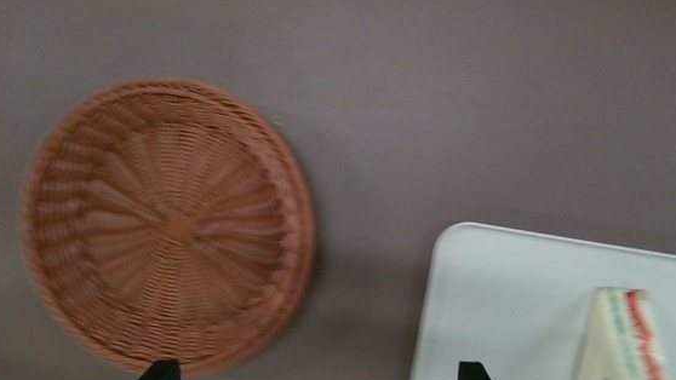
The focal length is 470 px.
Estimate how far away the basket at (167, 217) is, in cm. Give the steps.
True size ≈ 29.1 cm
Edge pixels: (22, 213), (314, 239)
Size in the image = √((314 − 22)² + (239 − 213)²) = 293 px
Distance = focal length × true size / size in the image = 470 × 29.1 / 293 = 46.7 cm
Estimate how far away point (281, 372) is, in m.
0.517
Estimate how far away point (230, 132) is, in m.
0.477
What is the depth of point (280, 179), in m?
0.460
